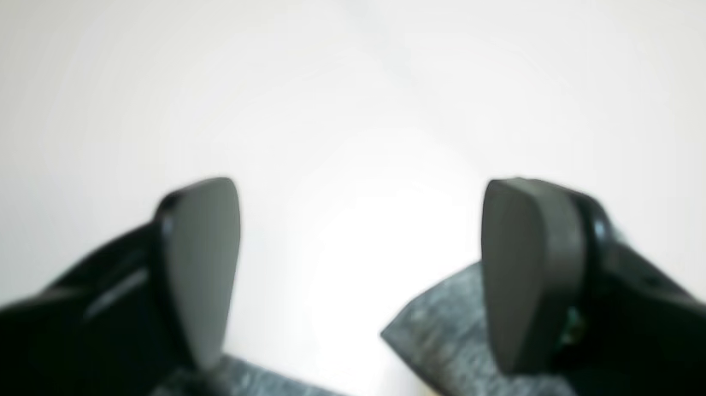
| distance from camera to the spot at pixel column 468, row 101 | 9.4 in. |
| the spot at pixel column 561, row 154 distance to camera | 8.7 in. |
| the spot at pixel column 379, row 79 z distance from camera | 9.8 in. |
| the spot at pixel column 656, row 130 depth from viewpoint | 9.0 in. |
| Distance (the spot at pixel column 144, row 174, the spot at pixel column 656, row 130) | 9.8 in. |
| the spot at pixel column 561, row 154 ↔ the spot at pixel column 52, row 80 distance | 10.2 in. |
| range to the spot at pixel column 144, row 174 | 8.7 in. |
